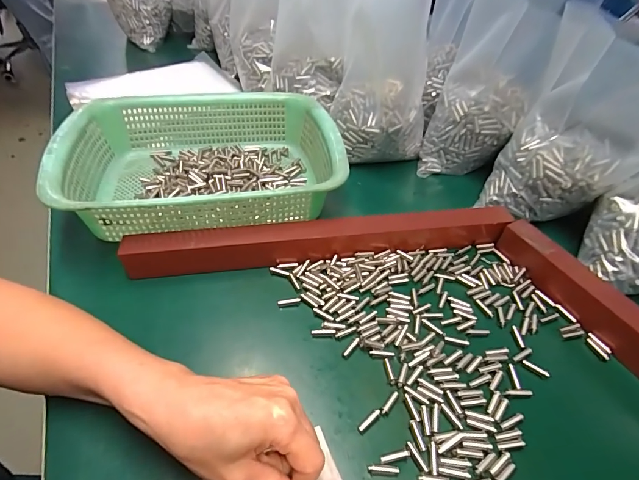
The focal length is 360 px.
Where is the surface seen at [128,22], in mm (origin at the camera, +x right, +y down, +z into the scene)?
(-396, -450, 752)

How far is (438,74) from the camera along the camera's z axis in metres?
0.52

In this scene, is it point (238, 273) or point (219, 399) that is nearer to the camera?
point (219, 399)

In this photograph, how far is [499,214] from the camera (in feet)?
1.29

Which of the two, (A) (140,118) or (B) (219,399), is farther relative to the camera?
(A) (140,118)

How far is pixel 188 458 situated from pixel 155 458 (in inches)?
2.57

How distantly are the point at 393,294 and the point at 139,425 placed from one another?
234 millimetres

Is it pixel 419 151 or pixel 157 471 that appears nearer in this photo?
pixel 157 471

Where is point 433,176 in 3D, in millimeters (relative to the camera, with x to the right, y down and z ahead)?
(160, -89, 508)

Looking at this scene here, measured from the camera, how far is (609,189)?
1.195 ft

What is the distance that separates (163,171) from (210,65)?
13.51 inches

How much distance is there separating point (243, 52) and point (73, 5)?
88.4 centimetres

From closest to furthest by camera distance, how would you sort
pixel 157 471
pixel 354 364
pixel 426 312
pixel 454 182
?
1. pixel 157 471
2. pixel 354 364
3. pixel 426 312
4. pixel 454 182

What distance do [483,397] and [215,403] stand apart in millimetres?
207

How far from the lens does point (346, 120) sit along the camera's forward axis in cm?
47.7

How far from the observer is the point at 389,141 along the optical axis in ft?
1.54

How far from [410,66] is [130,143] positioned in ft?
1.21

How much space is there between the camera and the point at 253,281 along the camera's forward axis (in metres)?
0.37

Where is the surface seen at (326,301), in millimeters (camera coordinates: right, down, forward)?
(7, 59, 346)

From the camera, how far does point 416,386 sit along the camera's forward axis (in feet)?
0.95

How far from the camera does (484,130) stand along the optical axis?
0.45 metres

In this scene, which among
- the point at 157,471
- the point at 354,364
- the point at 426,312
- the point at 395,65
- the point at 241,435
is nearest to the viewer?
the point at 241,435

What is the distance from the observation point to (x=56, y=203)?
1.016 ft
